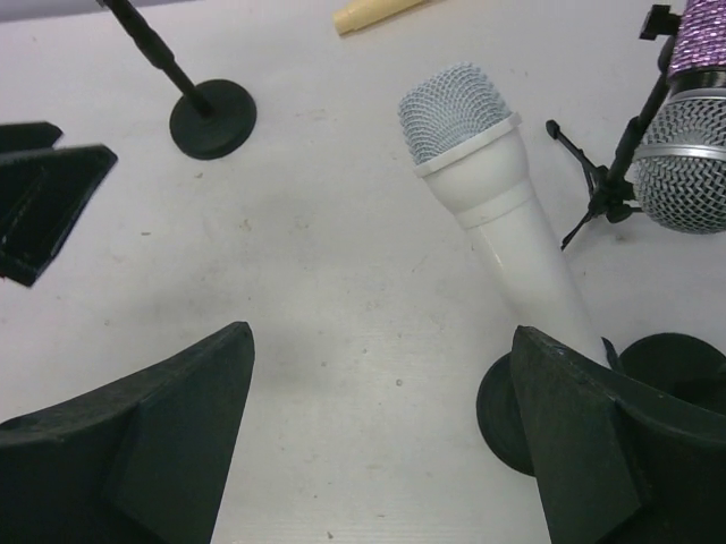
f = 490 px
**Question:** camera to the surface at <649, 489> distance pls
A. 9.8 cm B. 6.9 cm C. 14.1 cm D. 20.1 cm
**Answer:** B

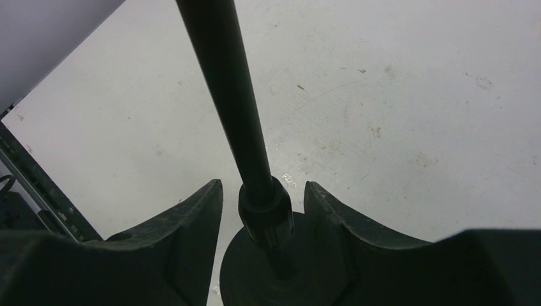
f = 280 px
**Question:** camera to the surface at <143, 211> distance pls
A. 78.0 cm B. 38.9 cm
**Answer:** B

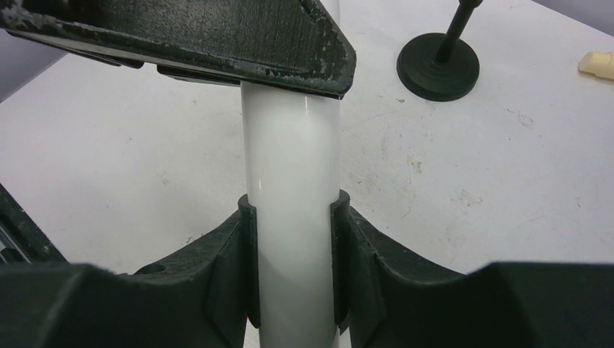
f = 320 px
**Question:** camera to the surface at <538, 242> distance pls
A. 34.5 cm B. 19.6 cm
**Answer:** A

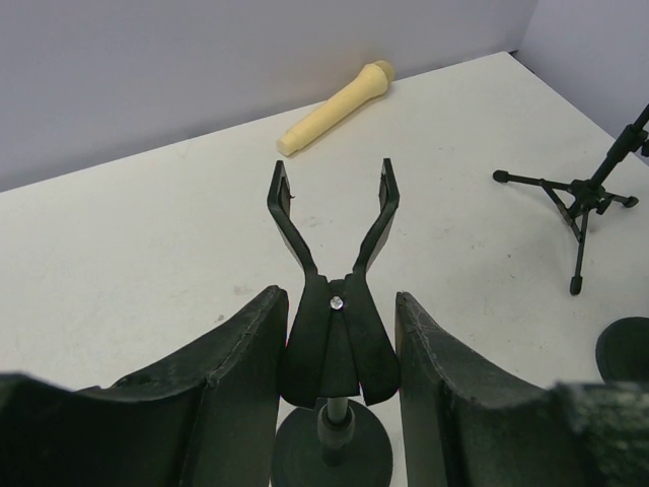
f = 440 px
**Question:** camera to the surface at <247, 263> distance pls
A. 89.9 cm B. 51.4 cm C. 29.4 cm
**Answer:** B

